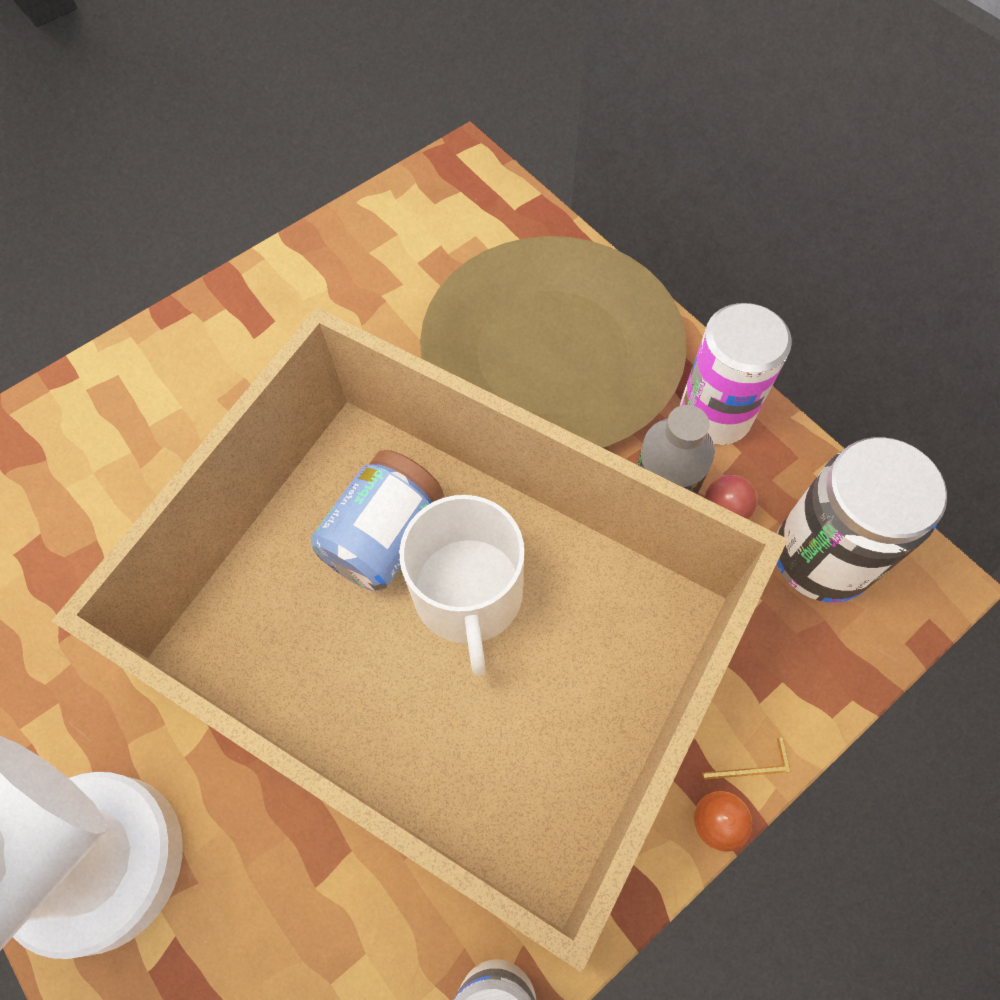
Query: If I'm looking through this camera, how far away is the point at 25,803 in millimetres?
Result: about 424 mm
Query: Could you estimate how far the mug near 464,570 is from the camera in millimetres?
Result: about 672 mm
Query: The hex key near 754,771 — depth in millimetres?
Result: about 603 mm
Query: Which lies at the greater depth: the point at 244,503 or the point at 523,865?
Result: the point at 244,503
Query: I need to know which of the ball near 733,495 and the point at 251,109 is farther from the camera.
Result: the point at 251,109
